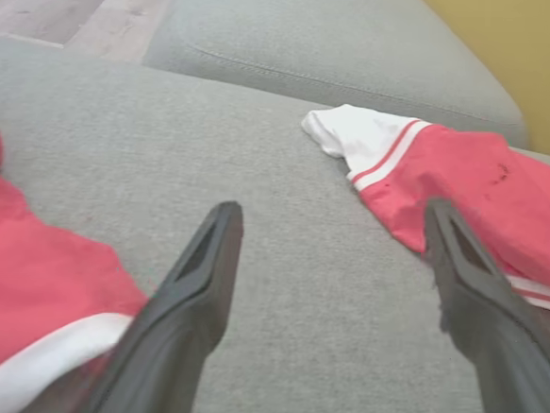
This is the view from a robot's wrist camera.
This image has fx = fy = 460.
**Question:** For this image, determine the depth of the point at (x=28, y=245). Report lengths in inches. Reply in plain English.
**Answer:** Relative to the camera, the point at (x=28, y=245) sits at a depth of 7.5 inches.

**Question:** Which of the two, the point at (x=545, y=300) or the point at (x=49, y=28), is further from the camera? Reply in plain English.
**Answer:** Measured from the camera, the farther of the point at (x=545, y=300) and the point at (x=49, y=28) is the point at (x=49, y=28).

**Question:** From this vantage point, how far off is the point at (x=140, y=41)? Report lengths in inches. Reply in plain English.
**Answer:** The image puts the point at (x=140, y=41) at a depth of 50.6 inches.

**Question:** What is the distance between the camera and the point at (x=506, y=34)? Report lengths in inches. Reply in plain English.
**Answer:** The point at (x=506, y=34) sits 31.7 inches from the camera.

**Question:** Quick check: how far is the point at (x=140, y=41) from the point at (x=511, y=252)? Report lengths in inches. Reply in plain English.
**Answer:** A straight line from the point at (x=140, y=41) to the point at (x=511, y=252) would be 49.3 inches long.

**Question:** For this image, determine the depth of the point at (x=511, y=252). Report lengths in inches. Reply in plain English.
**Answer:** From the lens, the point at (x=511, y=252) is about 9.7 inches away.

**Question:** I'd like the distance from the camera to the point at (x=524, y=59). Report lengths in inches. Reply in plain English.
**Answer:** The distance between the lens and the point at (x=524, y=59) is 29.2 inches.

